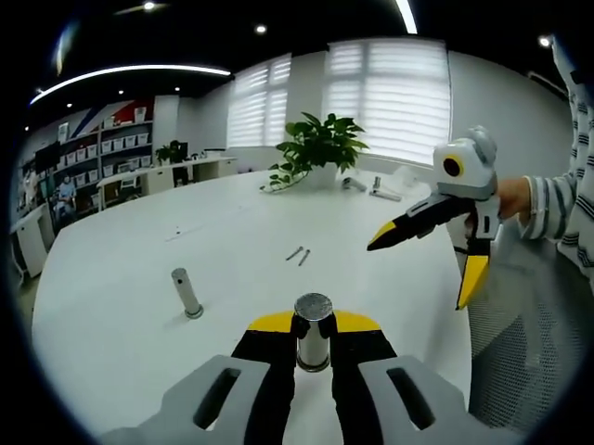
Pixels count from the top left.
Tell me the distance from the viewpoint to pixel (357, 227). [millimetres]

That's 499 millimetres.

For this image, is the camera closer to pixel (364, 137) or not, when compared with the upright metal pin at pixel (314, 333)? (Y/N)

N

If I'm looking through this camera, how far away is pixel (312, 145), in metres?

Maybe 0.79 metres.

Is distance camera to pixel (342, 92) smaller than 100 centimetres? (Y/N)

N

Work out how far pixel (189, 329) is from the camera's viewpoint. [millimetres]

It's about 175 millimetres away.

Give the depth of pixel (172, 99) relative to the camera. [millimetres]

3340 millimetres.

